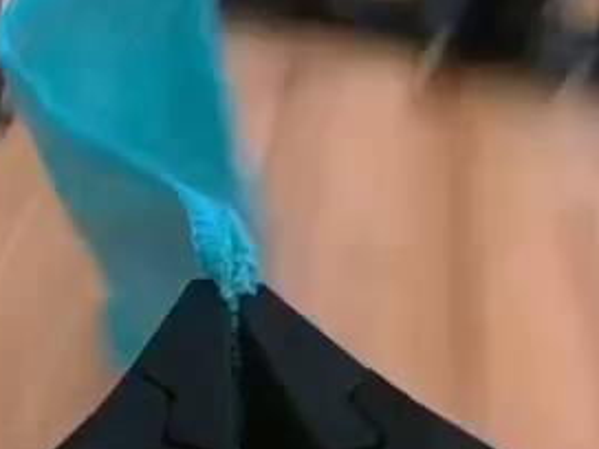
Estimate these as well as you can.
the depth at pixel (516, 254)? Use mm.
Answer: 471mm
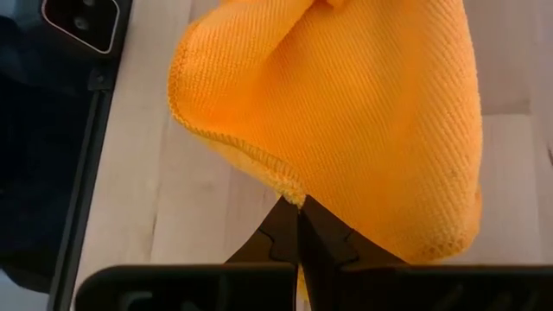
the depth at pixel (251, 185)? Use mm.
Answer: 148mm
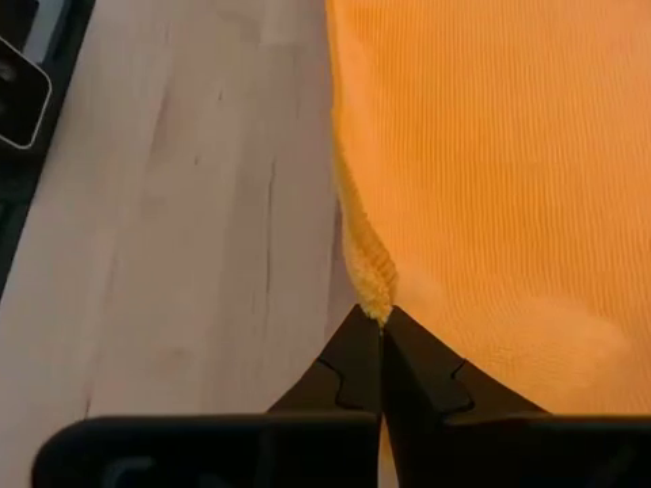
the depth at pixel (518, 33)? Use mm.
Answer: 179mm
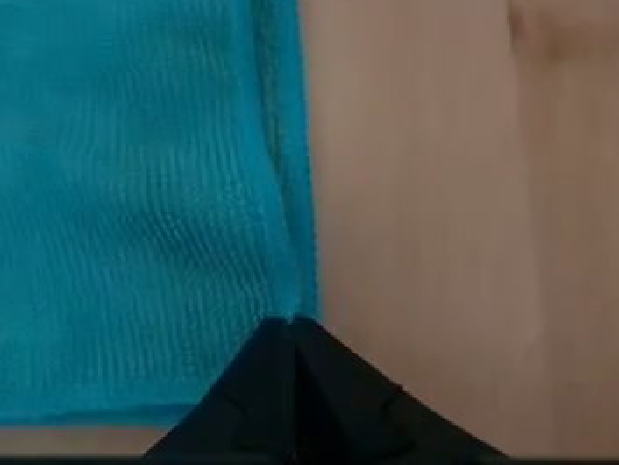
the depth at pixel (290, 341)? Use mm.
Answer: 93mm
